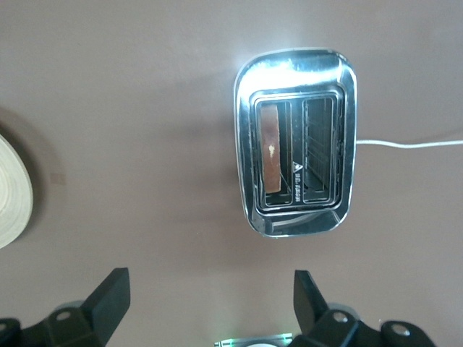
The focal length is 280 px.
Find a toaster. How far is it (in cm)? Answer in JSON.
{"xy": [296, 141], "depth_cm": 36.1}
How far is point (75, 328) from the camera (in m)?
0.099
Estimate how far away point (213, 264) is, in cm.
62.9
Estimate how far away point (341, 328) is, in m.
0.098
